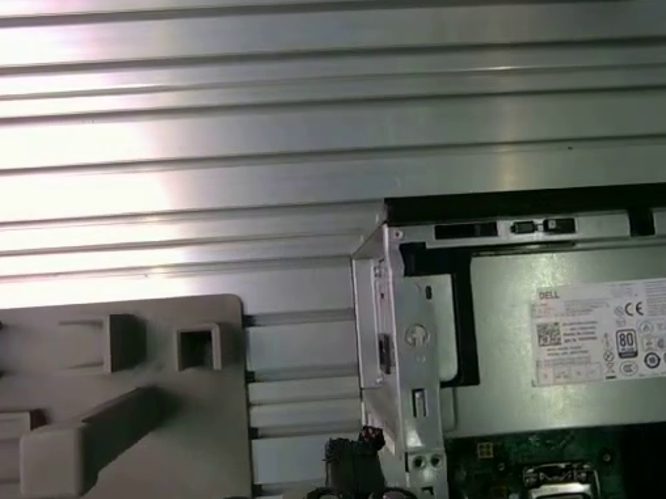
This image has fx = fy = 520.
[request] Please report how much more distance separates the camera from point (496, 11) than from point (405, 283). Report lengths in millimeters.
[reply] About 200 mm further away.
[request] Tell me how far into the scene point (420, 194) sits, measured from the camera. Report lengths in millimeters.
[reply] Its depth is about 391 mm.
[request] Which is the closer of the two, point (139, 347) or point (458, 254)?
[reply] Point (458, 254) is closer.
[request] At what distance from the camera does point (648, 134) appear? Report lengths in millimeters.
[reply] Roughly 408 mm.
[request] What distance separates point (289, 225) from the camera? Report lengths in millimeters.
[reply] 382 mm, roughly.
